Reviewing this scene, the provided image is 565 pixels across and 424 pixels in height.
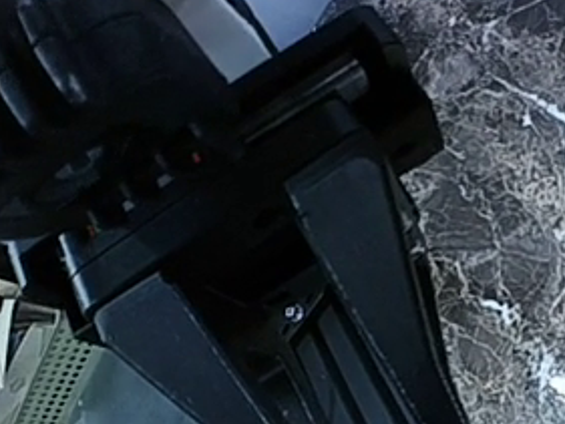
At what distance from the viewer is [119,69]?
0.215ft

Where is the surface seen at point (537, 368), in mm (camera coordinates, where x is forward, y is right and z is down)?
(339, 133, 84)

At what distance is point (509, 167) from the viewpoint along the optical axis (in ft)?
1.302

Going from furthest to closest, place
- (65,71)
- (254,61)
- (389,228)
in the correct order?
(254,61) > (389,228) > (65,71)

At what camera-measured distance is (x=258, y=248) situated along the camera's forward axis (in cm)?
15.5

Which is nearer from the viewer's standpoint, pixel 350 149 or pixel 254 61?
pixel 350 149

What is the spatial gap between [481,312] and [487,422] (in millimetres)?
65

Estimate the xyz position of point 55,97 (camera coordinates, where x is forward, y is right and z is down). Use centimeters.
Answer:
(6.3, -2.2, -1.1)

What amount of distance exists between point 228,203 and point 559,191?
0.276 meters

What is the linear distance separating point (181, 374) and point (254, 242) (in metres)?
0.033

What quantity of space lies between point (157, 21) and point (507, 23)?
41.1 centimetres

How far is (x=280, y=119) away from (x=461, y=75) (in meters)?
0.345

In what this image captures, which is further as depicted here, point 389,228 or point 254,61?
point 254,61

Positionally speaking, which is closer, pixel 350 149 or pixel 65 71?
pixel 65 71

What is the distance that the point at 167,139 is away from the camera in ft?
0.470

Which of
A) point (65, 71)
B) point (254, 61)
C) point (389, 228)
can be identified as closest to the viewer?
point (65, 71)

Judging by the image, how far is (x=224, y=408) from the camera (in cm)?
13.5

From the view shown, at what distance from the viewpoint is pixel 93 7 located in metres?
0.065

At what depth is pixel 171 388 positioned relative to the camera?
13.6 cm

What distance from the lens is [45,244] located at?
15.1cm

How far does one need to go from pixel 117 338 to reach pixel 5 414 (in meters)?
0.828

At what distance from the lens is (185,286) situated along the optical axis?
14.3cm

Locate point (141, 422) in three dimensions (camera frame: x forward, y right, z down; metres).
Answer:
(0.705, -0.154, 0.223)
